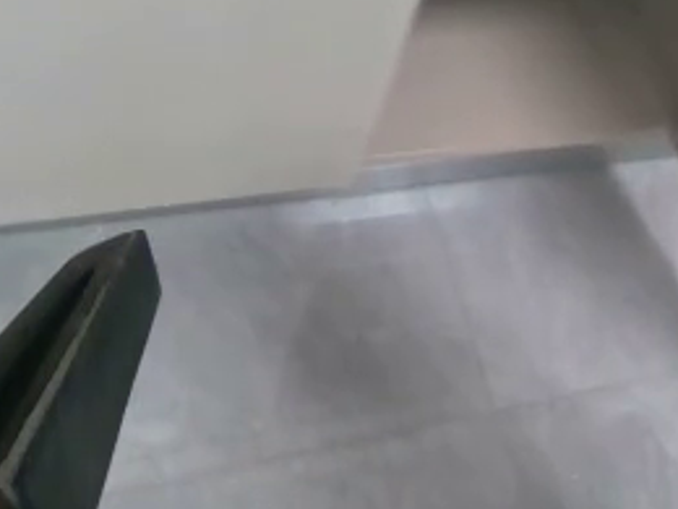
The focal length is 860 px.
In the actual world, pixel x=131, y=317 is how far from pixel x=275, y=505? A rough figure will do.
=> 67 centimeters.
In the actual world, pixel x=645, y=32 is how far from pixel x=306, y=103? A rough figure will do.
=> 45 centimeters.
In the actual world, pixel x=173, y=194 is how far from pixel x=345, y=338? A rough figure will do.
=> 23 centimeters.
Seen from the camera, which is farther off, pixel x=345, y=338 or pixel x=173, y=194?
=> Pixel x=345, y=338.
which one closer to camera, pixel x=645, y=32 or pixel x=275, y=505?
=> Pixel x=275, y=505.
